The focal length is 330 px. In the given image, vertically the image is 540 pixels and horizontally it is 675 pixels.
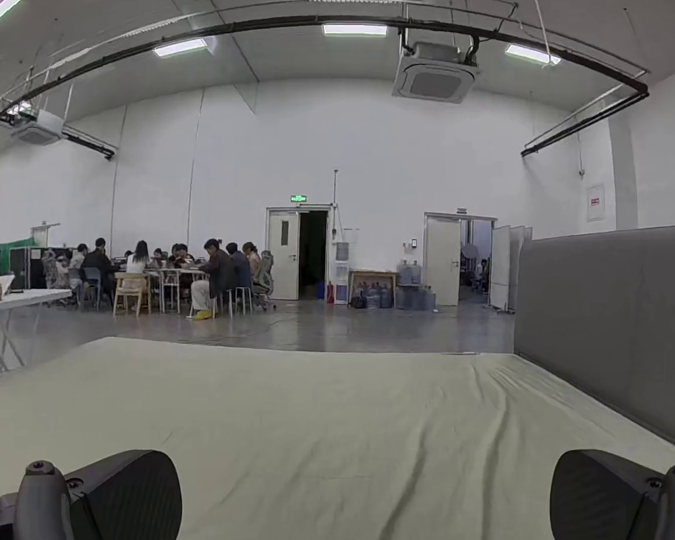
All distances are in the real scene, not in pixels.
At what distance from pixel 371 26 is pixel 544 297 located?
6.201m

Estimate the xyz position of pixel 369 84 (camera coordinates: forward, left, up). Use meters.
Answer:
(7.285, -0.684, 4.521)

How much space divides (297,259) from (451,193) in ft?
12.636

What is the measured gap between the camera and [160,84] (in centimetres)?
686.5

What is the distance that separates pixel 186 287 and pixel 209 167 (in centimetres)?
348.6

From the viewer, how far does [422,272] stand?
7.265 metres

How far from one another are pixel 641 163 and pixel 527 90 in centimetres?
331.8

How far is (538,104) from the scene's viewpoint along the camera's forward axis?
7048mm

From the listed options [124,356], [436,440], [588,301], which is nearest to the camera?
[436,440]

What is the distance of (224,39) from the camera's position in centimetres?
519.3

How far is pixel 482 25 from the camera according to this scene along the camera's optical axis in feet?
14.417

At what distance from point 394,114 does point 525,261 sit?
7076 millimetres

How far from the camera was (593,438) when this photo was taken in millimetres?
533

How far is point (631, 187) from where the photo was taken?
5.632 metres

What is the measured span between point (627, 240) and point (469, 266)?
7.690m

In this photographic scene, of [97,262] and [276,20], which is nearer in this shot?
[276,20]

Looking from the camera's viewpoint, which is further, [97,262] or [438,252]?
[438,252]

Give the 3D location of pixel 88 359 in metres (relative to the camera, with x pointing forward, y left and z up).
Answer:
(1.051, 0.995, -0.325)

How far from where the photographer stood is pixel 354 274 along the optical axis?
271.39 inches

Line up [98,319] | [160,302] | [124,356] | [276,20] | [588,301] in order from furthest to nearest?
[160,302], [98,319], [276,20], [124,356], [588,301]

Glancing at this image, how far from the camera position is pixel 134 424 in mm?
627

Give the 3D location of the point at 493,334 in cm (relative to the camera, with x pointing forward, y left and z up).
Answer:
(449.5, -230.5, -93.2)

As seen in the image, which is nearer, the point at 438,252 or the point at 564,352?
the point at 564,352
